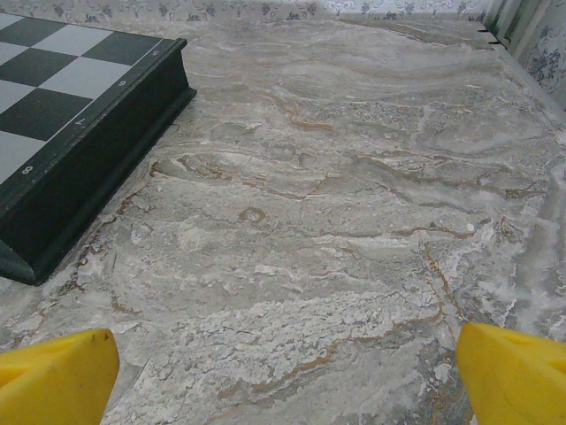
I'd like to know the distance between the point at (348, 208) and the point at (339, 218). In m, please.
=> 0.010 metres.
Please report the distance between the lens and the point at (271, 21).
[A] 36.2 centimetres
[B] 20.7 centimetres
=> [A] 36.2 centimetres
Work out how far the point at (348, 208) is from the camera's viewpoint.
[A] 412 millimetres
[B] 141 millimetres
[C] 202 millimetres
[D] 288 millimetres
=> [C] 202 millimetres
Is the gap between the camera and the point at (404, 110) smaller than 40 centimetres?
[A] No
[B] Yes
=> [B] Yes
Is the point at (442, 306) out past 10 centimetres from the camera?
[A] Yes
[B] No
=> [A] Yes
